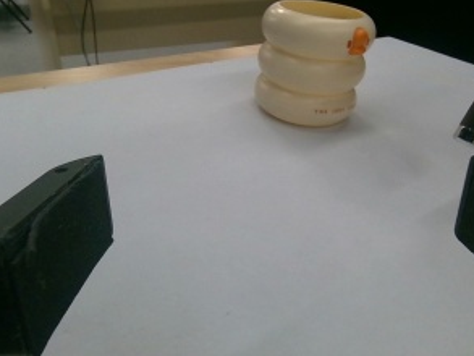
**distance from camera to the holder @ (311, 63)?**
approximately 0.303 m

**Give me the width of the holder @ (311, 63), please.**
approximately 0.096 m

